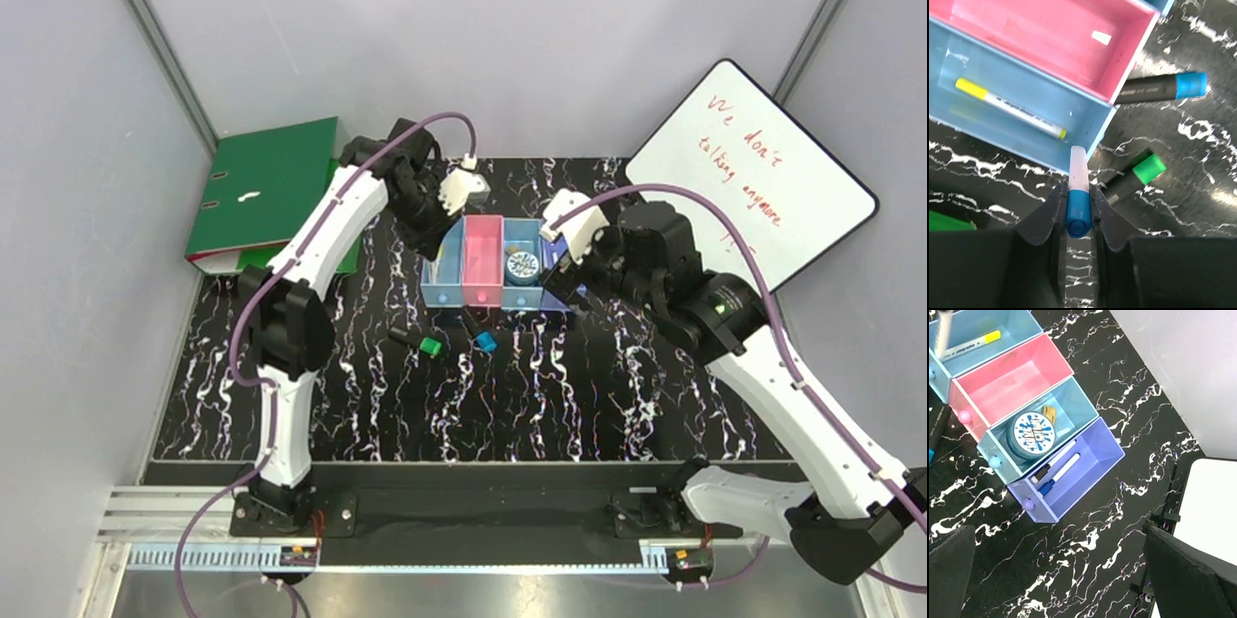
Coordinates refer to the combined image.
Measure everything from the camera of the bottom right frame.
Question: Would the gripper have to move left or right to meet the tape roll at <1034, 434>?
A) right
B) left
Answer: B

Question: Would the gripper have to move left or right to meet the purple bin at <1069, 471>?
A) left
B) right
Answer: B

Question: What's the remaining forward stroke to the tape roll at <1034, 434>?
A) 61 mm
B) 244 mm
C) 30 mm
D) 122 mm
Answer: B

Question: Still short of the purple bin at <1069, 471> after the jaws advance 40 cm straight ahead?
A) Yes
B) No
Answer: B

